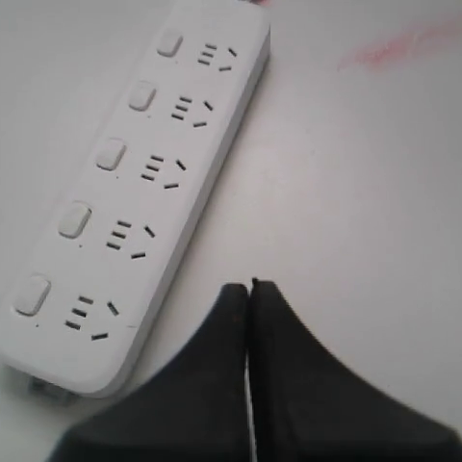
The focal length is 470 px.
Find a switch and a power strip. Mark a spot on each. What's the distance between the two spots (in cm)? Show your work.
Switch: at (77, 216), depth ≈ 24.7 cm
Power strip: at (70, 324), depth ≈ 22.4 cm
Gap in the image plane ≈ 5.1 cm
Depth gap = 24.7 - 22.4 = 2.3 cm
Distance = √(gap in the image plane² + depth gap²) = √(5.1² + 2.3²) = 5.6 cm
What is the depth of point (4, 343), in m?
0.220
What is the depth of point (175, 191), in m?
0.255
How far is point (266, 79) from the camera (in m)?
0.326
